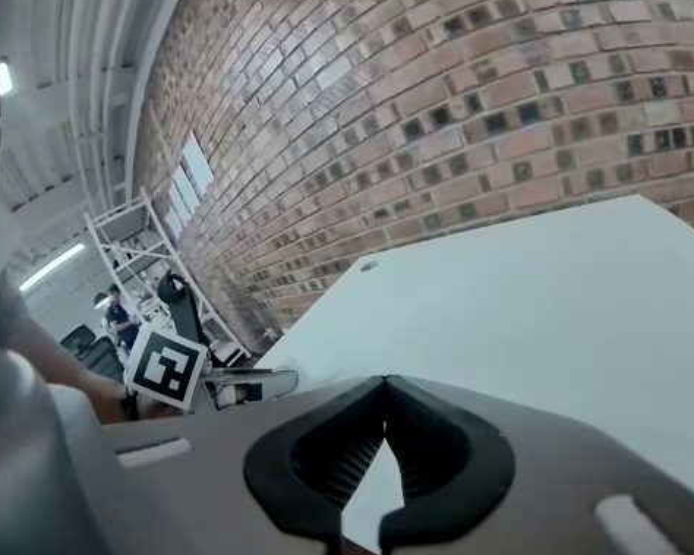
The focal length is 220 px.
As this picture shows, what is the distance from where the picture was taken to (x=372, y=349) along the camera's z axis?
324 millimetres

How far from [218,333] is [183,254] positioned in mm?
896

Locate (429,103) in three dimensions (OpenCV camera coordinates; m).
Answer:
(0.176, -0.402, 0.400)

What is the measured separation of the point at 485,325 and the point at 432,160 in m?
0.420

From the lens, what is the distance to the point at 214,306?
2.105 m

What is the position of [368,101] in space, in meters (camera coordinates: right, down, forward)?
(0.039, -0.446, 0.470)

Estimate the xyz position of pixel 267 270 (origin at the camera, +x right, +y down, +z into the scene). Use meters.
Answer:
(-0.415, -0.036, 1.145)

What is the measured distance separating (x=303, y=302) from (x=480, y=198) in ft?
2.999

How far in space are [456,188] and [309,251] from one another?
1.951 ft

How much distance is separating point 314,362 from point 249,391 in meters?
0.146

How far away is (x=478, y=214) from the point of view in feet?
1.569

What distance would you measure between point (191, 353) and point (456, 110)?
61.7 cm

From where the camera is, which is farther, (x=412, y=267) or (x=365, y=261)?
(x=365, y=261)

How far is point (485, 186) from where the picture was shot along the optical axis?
0.434m

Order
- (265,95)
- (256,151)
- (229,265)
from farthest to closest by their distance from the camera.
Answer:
1. (229,265)
2. (256,151)
3. (265,95)

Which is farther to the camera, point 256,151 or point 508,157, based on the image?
point 256,151

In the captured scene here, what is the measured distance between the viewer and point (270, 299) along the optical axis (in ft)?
4.290

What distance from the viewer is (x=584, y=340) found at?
0.142 m

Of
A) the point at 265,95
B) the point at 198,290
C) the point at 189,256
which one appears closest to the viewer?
the point at 265,95

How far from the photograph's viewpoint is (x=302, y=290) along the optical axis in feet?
3.503

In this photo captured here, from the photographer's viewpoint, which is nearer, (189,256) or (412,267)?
(412,267)

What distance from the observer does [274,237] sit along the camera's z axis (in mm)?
968

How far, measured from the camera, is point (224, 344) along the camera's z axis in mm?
2280
